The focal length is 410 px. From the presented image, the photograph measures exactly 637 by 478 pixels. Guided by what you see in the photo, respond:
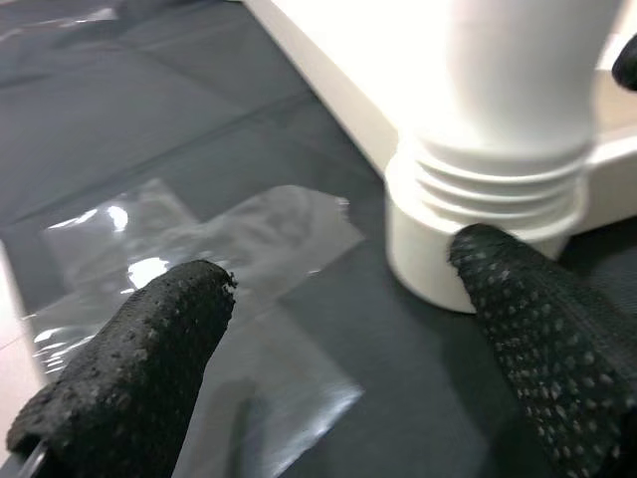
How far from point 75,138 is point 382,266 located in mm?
199

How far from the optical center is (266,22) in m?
0.31

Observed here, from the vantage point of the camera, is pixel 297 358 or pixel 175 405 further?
pixel 297 358

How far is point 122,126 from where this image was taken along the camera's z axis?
0.788 ft

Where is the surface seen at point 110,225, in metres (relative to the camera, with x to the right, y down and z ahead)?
(-0.098, -0.004, 0.183)

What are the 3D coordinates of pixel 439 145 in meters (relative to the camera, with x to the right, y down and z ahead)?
(0.026, -0.020, 0.092)

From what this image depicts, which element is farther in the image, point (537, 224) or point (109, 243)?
point (109, 243)

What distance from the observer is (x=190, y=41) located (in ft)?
1.04

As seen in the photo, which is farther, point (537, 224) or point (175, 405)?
point (537, 224)

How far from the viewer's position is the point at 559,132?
0.276 ft

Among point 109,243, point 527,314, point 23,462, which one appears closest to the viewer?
point 23,462

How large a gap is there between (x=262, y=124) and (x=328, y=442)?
6.77 inches

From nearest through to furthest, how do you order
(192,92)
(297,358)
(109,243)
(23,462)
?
(23,462)
(297,358)
(109,243)
(192,92)

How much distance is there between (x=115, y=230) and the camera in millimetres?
181

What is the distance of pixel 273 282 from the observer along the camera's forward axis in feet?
0.50

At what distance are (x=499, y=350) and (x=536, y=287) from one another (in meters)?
0.02

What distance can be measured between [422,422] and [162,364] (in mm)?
81

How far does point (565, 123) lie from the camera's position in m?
0.08

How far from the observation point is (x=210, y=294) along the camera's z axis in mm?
87

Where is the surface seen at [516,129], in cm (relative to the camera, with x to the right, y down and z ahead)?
(3.9, -2.1, 8.3)

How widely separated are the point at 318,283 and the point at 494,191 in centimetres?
7.7

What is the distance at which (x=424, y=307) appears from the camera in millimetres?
140
